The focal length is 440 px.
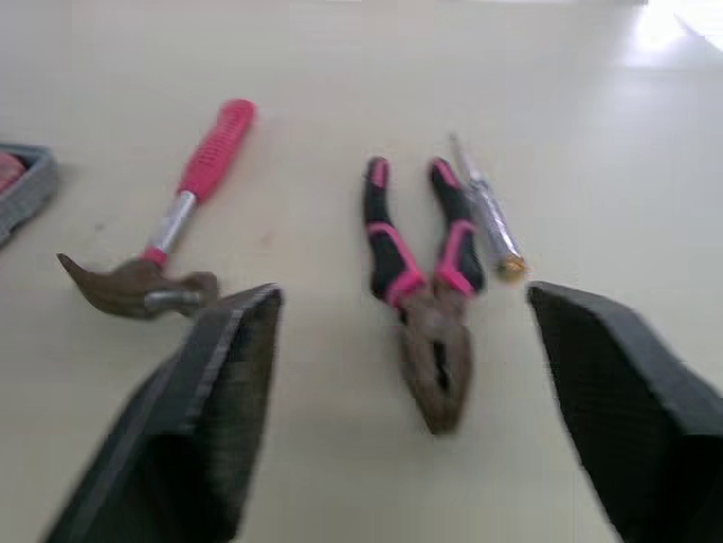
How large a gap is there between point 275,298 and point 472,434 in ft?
0.273

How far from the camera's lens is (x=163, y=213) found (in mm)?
222

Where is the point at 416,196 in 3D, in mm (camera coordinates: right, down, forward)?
(29, -39, 231)

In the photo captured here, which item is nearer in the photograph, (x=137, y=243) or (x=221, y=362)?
(x=221, y=362)

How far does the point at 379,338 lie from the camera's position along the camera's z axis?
17.2cm

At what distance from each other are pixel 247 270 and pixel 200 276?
0.071 feet

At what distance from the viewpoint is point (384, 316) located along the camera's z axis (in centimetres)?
18.1

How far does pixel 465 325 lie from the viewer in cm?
18.0

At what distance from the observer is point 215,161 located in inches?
9.45

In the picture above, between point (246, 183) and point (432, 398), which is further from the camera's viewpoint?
point (246, 183)

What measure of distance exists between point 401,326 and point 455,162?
0.384ft

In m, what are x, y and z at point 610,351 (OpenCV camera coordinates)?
(0.040, 0.013, 0.069)

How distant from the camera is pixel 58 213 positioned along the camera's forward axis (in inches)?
8.73

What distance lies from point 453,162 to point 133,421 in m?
0.221

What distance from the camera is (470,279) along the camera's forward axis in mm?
185

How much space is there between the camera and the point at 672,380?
6.2 centimetres

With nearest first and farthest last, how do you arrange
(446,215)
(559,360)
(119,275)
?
1. (559,360)
2. (119,275)
3. (446,215)

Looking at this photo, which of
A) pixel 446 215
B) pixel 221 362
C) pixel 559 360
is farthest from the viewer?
pixel 446 215

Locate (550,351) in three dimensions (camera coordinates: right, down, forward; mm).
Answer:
(40, 17, 93)

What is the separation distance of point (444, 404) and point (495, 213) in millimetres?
105

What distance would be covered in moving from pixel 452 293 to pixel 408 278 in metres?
0.019

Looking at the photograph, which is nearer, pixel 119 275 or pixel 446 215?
pixel 119 275

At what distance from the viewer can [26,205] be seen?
0.726 feet
